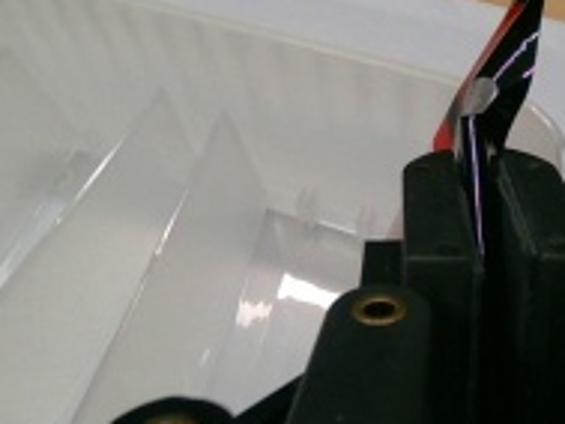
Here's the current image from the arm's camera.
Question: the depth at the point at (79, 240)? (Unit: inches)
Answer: approximately 9.0 inches

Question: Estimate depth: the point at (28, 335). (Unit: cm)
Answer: approximately 22.1 centimeters

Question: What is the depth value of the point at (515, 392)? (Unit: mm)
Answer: approximately 78 millimeters

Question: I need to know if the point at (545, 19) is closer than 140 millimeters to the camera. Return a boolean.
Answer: false

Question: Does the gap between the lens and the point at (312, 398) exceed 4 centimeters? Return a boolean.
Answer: true

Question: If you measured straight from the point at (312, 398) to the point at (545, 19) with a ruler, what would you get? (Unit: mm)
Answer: approximately 313 millimeters

